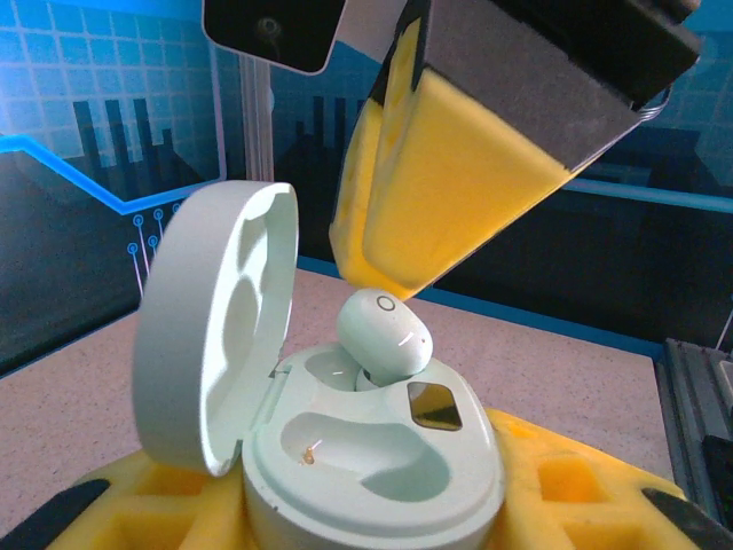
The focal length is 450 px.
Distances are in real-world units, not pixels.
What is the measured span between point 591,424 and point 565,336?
18.6cm

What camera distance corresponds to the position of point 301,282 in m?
0.779

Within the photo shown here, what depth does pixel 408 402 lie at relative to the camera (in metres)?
0.075

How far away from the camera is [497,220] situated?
84 mm

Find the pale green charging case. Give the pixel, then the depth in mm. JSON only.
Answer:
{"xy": [378, 458], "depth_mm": 68}

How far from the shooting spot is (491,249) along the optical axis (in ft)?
2.387

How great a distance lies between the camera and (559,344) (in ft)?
2.072

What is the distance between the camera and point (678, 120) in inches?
22.01

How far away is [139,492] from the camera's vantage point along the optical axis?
0.199 ft

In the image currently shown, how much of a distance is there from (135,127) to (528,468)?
71.1 cm

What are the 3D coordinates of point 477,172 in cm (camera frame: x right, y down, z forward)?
(2.0, -1.9, 8.2)

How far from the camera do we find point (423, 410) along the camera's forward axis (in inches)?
2.89

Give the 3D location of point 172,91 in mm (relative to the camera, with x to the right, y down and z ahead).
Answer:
(-296, -279, 674)

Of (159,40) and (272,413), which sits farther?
(159,40)

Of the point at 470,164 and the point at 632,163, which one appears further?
the point at 632,163

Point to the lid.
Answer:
(212, 327)

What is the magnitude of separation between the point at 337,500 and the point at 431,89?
0.067m

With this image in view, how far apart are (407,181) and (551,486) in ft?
0.184

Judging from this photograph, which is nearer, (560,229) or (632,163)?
(632,163)
